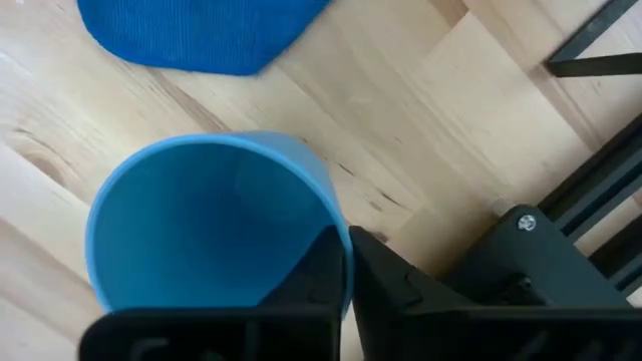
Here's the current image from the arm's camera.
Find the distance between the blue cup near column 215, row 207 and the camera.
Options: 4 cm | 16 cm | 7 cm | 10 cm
16 cm
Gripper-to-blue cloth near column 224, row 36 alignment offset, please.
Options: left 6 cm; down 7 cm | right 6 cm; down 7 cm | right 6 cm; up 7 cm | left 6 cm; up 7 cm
left 6 cm; up 7 cm
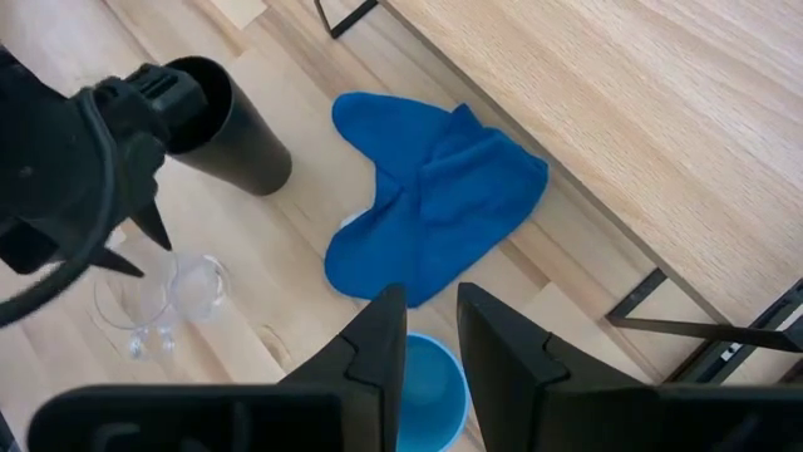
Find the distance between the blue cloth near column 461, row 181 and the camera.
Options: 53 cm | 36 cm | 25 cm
36 cm
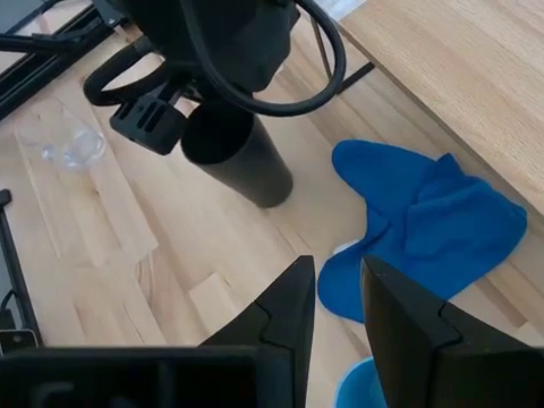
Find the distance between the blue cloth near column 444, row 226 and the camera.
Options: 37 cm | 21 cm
37 cm
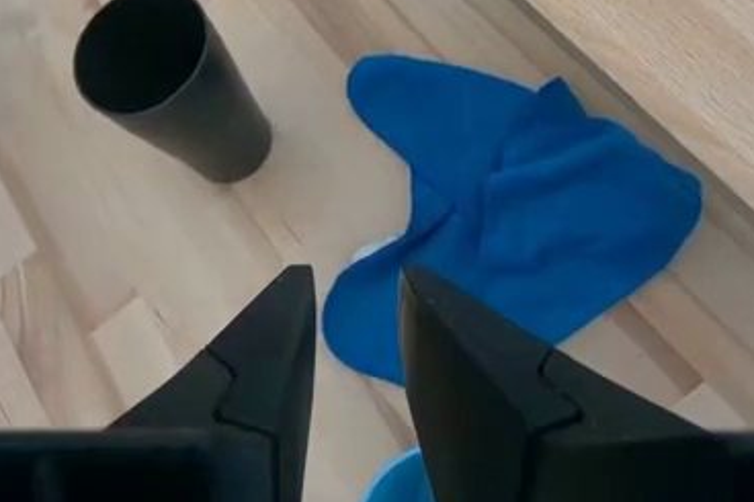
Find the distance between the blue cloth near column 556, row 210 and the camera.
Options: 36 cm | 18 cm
36 cm
